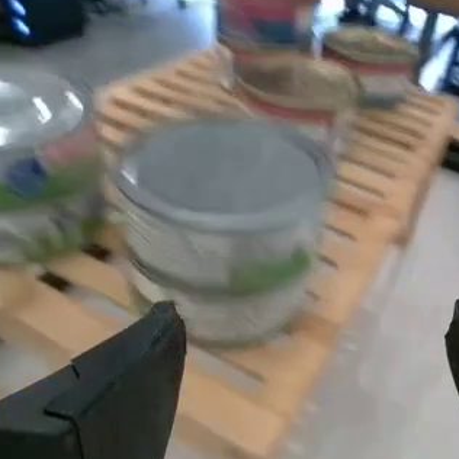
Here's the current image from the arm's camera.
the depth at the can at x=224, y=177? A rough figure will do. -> Approximately 18 centimeters
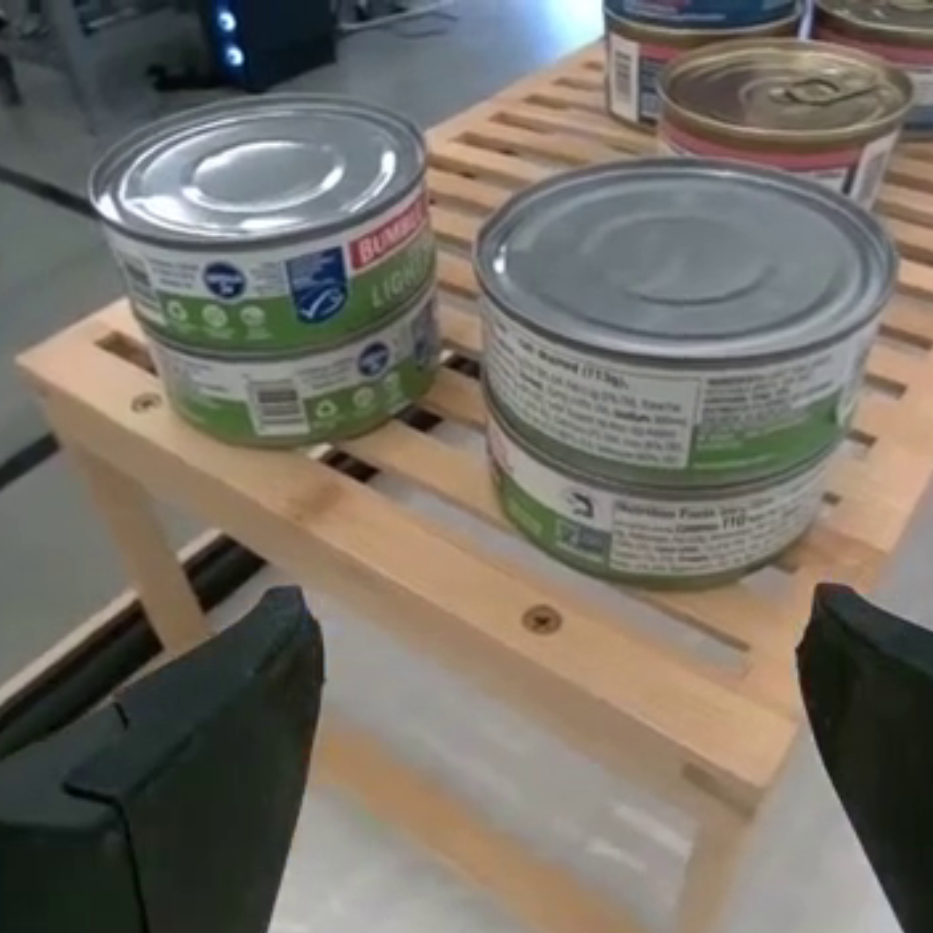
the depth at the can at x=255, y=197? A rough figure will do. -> Approximately 21 centimeters
